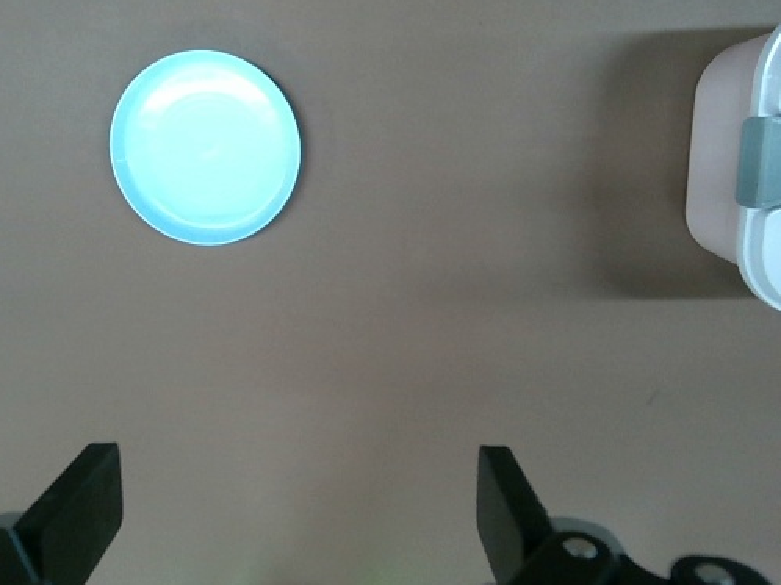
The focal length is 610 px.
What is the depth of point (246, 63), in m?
0.563
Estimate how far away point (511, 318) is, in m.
0.621
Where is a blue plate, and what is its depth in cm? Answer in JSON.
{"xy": [204, 138], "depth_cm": 59.1}
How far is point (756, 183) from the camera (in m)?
0.432
